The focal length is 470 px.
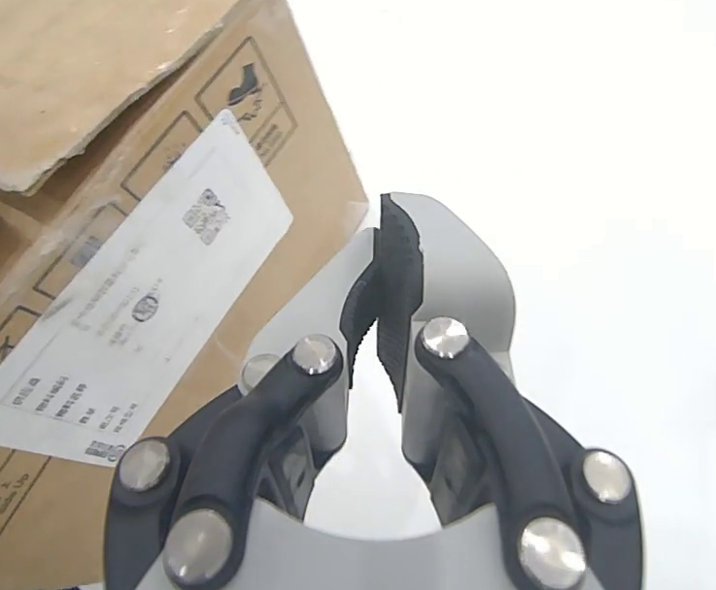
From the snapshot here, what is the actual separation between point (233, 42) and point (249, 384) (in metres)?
0.13

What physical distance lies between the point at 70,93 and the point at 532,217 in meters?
0.23

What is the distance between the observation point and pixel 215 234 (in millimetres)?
186

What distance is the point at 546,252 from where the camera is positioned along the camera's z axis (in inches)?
10.19

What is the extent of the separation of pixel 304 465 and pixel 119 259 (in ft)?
0.35

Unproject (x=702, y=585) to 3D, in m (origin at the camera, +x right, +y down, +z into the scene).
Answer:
(0.141, 0.121, 0.188)

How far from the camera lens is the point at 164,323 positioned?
0.18m

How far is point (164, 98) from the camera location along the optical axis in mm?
143

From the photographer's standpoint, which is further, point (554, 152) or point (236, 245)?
point (554, 152)

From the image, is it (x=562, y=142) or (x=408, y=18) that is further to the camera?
(x=408, y=18)

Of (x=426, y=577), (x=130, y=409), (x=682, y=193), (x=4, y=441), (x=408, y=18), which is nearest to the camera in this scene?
(x=426, y=577)

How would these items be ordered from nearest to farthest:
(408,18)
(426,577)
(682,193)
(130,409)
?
(426,577)
(130,409)
(682,193)
(408,18)

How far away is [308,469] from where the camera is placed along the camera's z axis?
8.9 cm

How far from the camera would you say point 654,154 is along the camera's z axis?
0.865 feet

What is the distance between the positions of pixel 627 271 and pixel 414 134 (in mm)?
164

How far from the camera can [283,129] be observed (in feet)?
0.64

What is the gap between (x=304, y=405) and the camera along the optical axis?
7.9 cm

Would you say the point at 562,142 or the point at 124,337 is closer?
the point at 124,337

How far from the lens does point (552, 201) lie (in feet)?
0.89

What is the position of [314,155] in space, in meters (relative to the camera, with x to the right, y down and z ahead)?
(-0.023, -0.066, 0.220)

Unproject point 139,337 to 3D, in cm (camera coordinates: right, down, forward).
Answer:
(-8.1, 1.6, 17.6)

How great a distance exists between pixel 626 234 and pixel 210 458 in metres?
0.26

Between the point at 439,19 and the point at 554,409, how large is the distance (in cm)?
31.1
